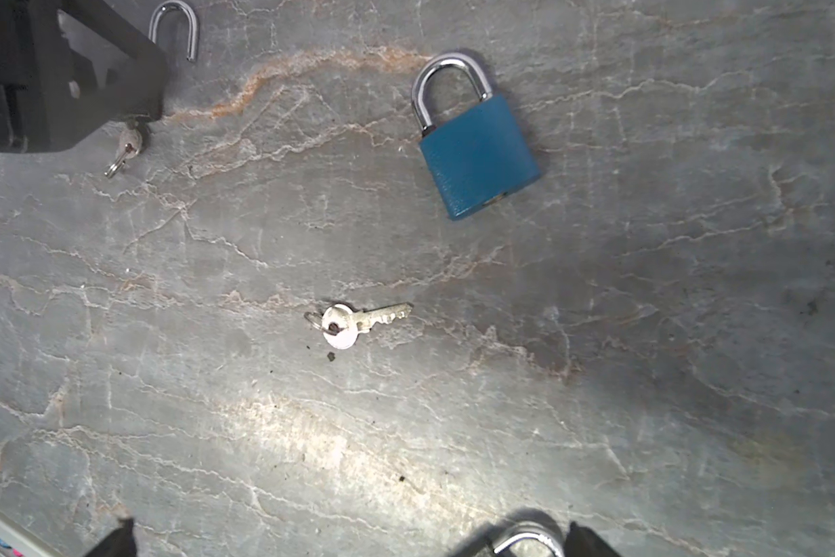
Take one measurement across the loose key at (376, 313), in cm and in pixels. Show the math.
True span ≈ 4.2 cm
Edges: (322, 332), (407, 304)
Apparent span = √((407 - 322)² + (332 - 304)²) = 89 px
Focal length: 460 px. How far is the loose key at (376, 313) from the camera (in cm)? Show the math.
Depth = focal length × true span / apparent span = 460 × 4.2 / 89 = 21.7 cm
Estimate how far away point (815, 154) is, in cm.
16.0
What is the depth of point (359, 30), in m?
0.213
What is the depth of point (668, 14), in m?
0.174
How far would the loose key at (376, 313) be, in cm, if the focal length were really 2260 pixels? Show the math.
Depth = focal length × true span / apparent span = 2260 × 4.2 / 89 = 106.7 cm
